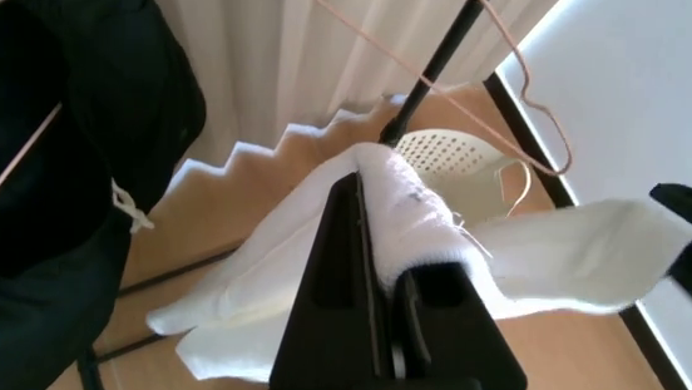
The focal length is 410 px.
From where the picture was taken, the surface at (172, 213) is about 134 centimeters away.
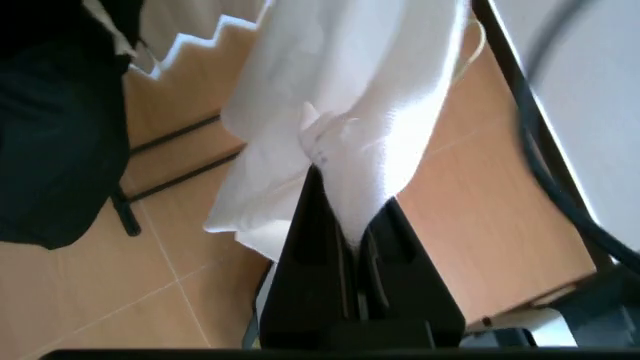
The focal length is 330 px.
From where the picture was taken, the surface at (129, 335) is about 114 centimeters away.
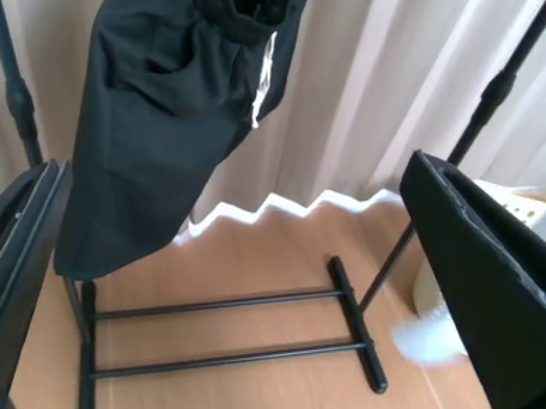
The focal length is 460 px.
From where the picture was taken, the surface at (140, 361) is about 120 centimeters away.
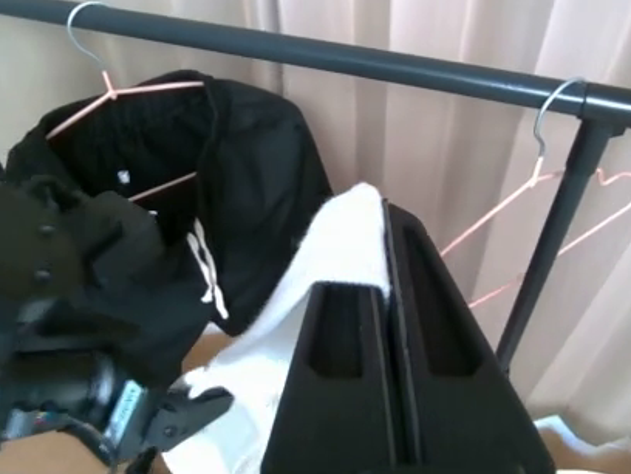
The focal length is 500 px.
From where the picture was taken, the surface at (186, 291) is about 70 centimeters away.
